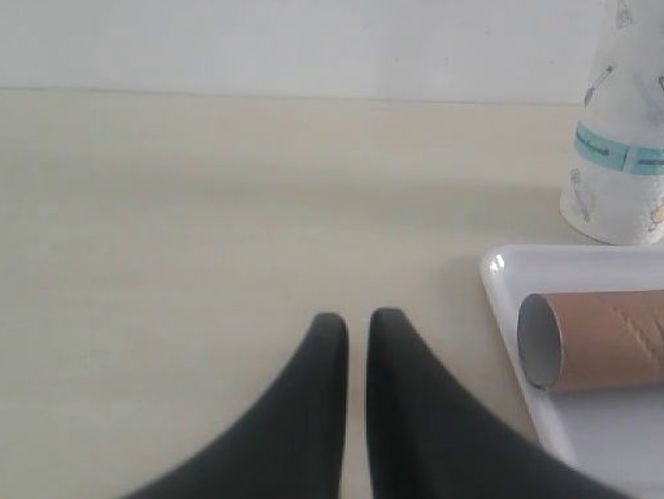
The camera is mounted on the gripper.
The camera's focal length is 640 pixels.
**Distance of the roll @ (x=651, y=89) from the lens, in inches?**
About 15.8 in from the camera.

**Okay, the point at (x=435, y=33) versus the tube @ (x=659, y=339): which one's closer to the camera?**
The tube @ (x=659, y=339).

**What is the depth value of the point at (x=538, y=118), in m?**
Estimated at 0.653 m.

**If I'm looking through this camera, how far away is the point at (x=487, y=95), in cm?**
The depth is 67.7 cm.

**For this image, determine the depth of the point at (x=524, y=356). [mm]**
Somewhere near 360 mm.

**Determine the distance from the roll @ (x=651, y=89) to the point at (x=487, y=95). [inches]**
I get 11.2 in.

